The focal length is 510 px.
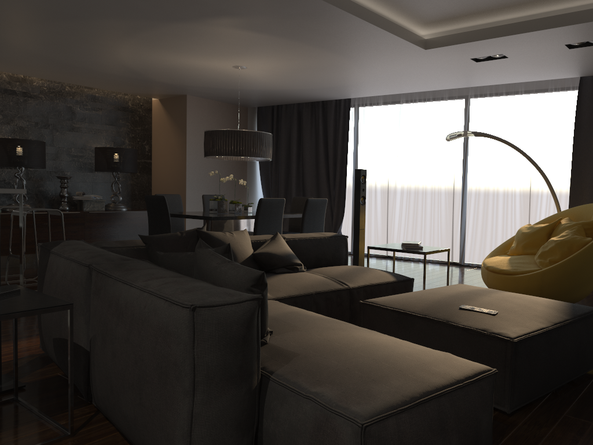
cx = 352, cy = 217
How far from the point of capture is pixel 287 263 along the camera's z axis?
3.72 meters

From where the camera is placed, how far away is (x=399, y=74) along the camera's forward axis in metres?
6.24

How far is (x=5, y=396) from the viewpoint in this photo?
251 centimetres

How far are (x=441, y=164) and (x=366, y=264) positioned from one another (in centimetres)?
186

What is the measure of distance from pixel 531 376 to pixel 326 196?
250 inches

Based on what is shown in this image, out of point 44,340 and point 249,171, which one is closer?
point 44,340

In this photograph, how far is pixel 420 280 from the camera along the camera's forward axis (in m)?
6.19

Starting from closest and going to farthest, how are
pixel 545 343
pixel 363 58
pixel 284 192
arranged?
pixel 545 343
pixel 363 58
pixel 284 192

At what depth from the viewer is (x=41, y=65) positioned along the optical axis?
20.4ft

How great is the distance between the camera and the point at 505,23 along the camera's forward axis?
4.77 meters

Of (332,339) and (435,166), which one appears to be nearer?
(332,339)

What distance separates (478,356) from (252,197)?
23.9ft

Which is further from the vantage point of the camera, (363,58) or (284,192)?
(284,192)

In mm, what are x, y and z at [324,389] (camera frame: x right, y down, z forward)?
(-94, 566, 1676)

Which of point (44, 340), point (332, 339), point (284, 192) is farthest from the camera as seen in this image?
point (284, 192)

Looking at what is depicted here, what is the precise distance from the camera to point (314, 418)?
5.32 ft

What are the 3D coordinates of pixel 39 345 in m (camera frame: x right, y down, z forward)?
(-2.04, 0.83, 3.31)

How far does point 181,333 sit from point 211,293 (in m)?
0.17

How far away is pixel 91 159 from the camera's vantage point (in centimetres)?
778

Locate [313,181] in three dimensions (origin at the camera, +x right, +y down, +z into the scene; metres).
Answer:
(-0.68, -0.62, 8.71)

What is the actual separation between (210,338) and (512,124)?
6296mm

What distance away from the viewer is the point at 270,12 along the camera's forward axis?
13.7 ft

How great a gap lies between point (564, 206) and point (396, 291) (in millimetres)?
3893
